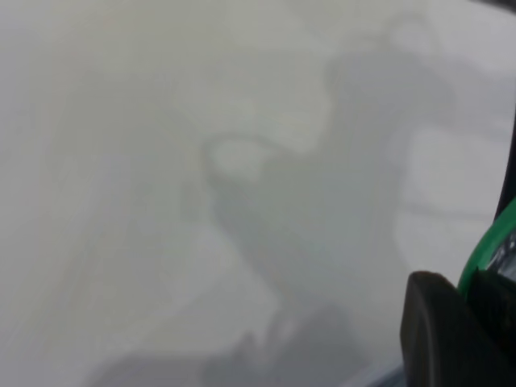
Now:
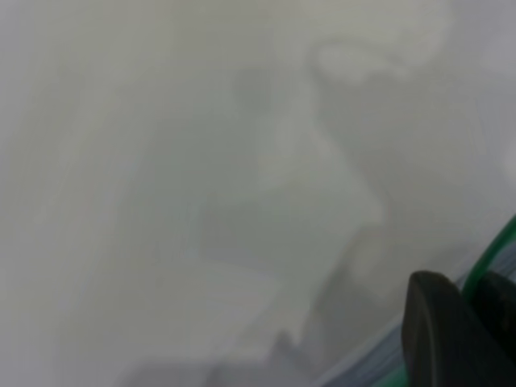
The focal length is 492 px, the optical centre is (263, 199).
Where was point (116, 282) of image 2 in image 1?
out of view
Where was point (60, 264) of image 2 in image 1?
out of view
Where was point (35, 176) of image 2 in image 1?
out of view
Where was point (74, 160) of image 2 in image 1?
out of view
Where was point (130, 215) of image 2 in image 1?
[5, 247]
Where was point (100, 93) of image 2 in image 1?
out of view
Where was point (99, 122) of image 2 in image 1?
out of view
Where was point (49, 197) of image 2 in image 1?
out of view
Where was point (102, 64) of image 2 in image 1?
out of view
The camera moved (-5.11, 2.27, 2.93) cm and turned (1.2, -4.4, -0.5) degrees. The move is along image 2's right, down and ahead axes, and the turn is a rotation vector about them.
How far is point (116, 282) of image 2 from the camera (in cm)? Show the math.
In image 1: out of view, so can't triangulate
Estimated depth ≈ 24.0 cm
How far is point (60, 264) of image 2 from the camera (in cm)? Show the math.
In image 1: out of view, so can't triangulate
Estimated depth ≈ 24.0 cm
